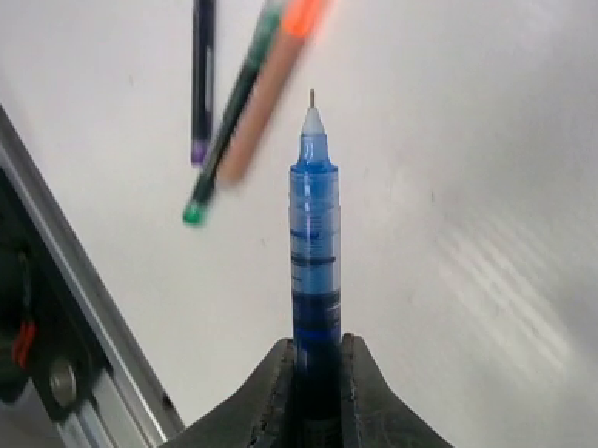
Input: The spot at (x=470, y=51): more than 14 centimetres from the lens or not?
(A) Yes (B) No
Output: A
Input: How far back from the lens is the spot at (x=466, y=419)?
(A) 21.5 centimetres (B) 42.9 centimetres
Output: A
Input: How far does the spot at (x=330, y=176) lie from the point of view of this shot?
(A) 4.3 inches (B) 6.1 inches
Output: A
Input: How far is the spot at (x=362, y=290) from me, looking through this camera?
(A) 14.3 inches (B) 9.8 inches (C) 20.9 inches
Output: B
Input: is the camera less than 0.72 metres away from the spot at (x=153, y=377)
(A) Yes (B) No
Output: A
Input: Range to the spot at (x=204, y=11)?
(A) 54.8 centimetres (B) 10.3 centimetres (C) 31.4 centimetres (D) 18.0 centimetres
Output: C
